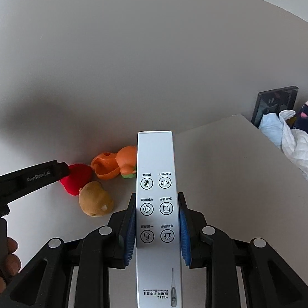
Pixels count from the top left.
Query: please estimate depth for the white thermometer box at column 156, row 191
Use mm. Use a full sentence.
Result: Relative to the camera, the white thermometer box at column 156, row 191 sits at a depth of 107 millimeters.
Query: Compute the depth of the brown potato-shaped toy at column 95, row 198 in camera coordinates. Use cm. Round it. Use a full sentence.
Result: In camera coordinates, the brown potato-shaped toy at column 95, row 198 has a depth of 18 centimeters.
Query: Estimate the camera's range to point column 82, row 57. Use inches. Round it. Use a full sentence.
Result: The camera sees point column 82, row 57 at a depth of 6 inches.
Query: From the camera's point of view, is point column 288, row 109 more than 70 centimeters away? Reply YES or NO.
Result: NO.
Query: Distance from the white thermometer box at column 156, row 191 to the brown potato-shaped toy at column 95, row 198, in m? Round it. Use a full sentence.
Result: The distance separating the brown potato-shaped toy at column 95, row 198 and the white thermometer box at column 156, row 191 is roughly 0.10 meters.
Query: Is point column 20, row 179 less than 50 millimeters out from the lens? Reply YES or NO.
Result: NO.
